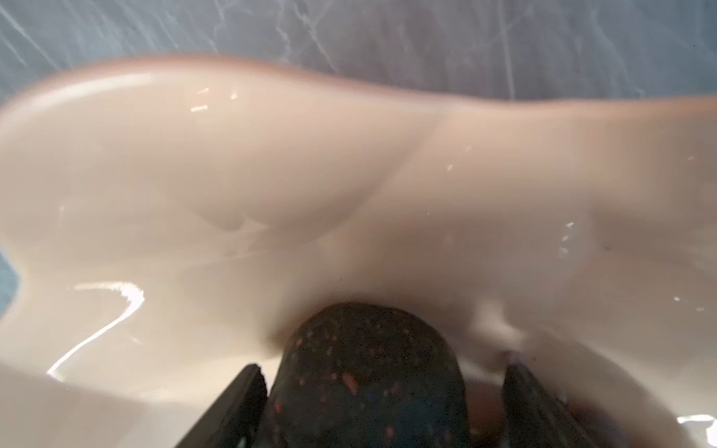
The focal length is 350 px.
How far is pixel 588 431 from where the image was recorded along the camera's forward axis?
3.98 inches

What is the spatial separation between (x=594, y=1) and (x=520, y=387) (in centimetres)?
9.5

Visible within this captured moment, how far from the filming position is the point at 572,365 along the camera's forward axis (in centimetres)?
10.3

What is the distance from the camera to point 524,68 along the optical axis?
9.0 cm

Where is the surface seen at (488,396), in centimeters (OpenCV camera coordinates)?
(4.1, 4.9, 11.3)

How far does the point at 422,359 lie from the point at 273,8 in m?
0.090

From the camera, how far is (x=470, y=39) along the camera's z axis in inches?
3.49

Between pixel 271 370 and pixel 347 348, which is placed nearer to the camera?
pixel 347 348

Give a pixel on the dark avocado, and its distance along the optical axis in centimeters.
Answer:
(367, 400), 7.5 centimeters

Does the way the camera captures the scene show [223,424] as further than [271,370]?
No

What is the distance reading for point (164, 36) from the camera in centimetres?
9.6

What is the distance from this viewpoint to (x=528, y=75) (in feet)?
0.298

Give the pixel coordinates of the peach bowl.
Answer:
(280, 181)

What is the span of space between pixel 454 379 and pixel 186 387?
0.073 meters

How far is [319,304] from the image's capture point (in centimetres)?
9.4

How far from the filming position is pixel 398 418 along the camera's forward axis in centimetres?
7.5

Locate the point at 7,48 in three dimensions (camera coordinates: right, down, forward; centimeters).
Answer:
(-9.5, -4.6, 10.1)

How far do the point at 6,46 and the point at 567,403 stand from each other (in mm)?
188
